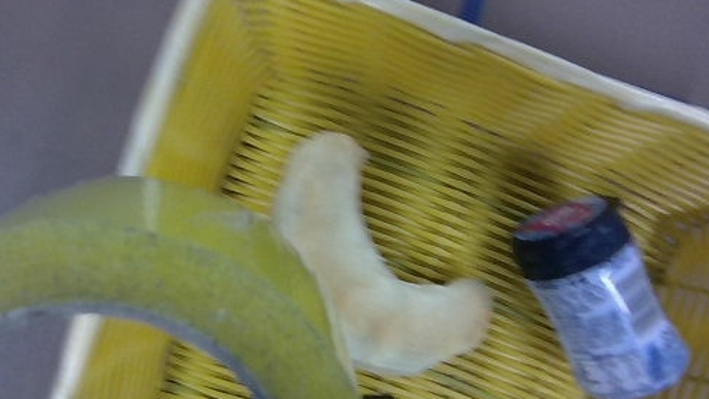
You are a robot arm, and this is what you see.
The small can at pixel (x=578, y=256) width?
4 cm.
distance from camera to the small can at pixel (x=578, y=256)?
27 cm.
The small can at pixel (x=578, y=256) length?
9 cm.
